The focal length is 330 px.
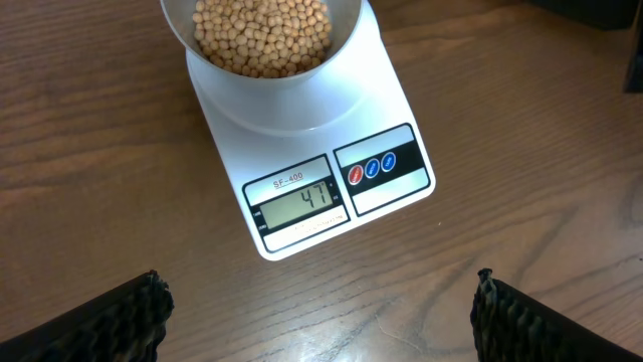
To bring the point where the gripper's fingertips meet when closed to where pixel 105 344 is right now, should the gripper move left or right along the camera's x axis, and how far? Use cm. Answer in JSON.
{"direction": "left", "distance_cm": 4.8}

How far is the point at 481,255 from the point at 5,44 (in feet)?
1.365

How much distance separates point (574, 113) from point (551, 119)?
27mm

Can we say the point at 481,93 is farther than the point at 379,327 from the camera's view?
Yes

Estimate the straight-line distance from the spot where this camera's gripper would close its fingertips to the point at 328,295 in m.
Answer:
0.174

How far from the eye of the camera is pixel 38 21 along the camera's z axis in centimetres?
25.1

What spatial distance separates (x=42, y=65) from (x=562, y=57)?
1.494 feet

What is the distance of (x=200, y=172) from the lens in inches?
10.08

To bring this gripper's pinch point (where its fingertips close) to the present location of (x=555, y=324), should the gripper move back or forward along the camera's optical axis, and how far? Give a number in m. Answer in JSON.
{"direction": "back", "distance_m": 0.027}

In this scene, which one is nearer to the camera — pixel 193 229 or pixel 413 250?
pixel 193 229

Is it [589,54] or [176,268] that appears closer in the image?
[176,268]

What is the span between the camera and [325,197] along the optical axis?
0.250 meters

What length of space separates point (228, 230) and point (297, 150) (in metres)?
0.083

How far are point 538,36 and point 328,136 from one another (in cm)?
24.0

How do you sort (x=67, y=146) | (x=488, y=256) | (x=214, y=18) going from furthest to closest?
(x=488, y=256) → (x=67, y=146) → (x=214, y=18)

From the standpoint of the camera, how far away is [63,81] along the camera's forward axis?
249mm

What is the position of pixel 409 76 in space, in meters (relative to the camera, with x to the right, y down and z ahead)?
(0.075, -0.093, 0.290)

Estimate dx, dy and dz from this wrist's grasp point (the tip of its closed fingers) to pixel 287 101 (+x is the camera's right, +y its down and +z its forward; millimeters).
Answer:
(-25, -90, 135)

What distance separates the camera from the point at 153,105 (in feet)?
0.841

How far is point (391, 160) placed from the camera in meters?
0.259

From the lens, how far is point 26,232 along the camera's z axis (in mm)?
234

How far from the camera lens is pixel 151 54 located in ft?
0.854

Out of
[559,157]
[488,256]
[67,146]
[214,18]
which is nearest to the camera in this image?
[214,18]

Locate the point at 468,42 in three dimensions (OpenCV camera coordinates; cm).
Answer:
(13.4, -13.0, 30.3)

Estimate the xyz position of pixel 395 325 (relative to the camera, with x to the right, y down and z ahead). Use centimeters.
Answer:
(5.7, 11.7, 26.5)

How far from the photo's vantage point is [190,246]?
0.817ft

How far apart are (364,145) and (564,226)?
20.6 cm
